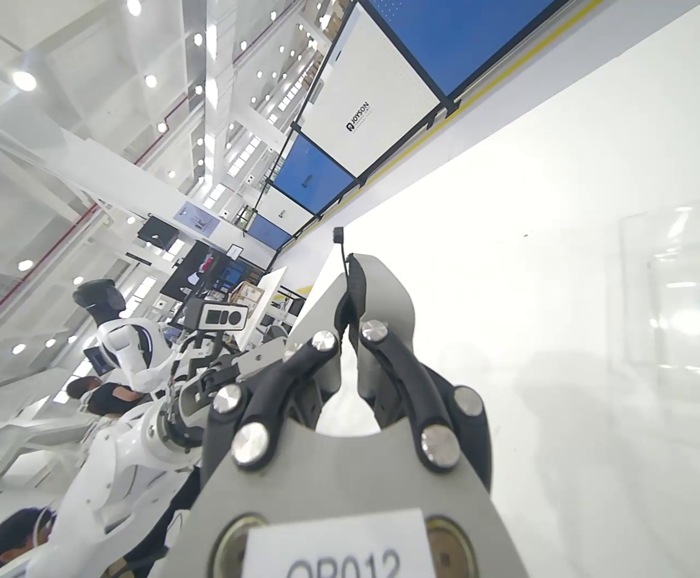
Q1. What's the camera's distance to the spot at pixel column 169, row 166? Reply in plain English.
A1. About 526.0 cm.

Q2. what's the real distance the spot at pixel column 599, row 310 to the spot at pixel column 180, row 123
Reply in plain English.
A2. Close to 699.3 cm.

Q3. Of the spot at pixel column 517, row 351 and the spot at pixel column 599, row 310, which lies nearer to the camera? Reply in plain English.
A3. The spot at pixel column 599, row 310 is closer to the camera.

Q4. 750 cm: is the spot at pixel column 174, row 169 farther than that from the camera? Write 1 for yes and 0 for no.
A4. 0

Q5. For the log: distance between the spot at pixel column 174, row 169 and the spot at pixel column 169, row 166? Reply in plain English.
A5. Roughly 11.4 cm.

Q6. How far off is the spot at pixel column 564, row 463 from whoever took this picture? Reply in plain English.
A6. About 14.7 cm.

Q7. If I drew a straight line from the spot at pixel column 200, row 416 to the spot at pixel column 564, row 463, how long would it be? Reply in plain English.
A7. Approximately 27.5 cm.

